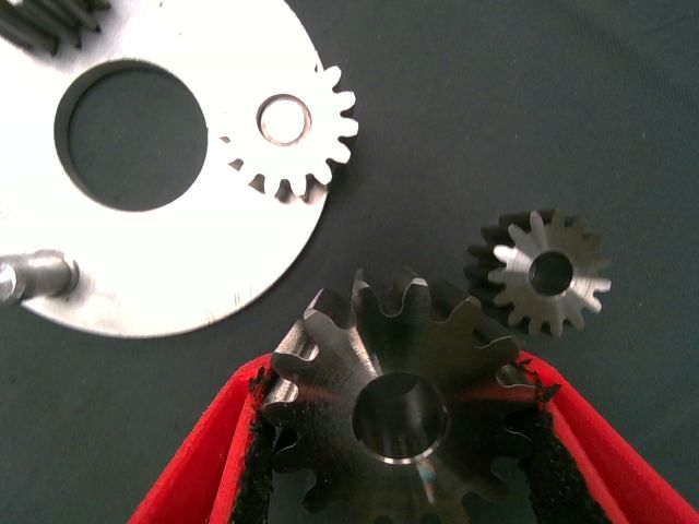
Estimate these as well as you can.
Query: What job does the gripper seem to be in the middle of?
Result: It seems to be holding a gear while putting together a gear assembly.
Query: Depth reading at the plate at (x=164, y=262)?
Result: 144 mm.
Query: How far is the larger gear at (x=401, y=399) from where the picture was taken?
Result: 86 mm.
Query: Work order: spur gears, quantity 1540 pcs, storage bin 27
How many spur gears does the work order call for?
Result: The work order calls for 1540 pcs.
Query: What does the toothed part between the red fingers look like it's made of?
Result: It looks like it's made of shiny metal, probably steel.
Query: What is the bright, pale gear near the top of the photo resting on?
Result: It is on the round silver plate, at its right edge.
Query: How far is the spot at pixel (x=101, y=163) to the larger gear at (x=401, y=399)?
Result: 131 mm.
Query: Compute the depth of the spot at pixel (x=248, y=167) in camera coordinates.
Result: 131 mm.
